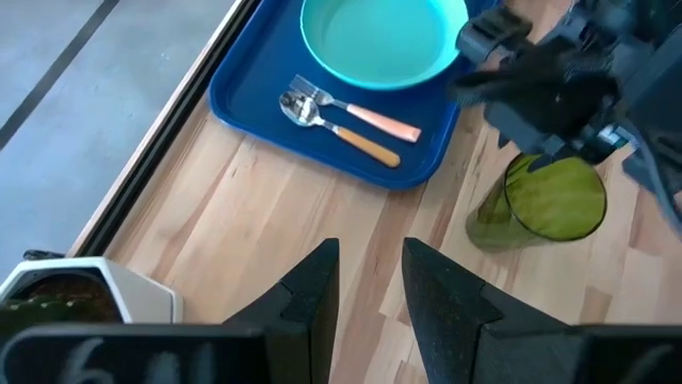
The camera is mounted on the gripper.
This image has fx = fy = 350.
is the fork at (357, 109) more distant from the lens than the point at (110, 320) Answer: yes
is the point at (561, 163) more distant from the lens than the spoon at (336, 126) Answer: no
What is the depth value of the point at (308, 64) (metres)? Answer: The depth is 0.539 m.
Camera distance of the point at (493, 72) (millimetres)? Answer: It's roughly 212 mm from the lens.
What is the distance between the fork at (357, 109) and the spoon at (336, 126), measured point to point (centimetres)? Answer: It's about 4.1 cm.
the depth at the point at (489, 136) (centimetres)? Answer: Maybe 49.7 cm.
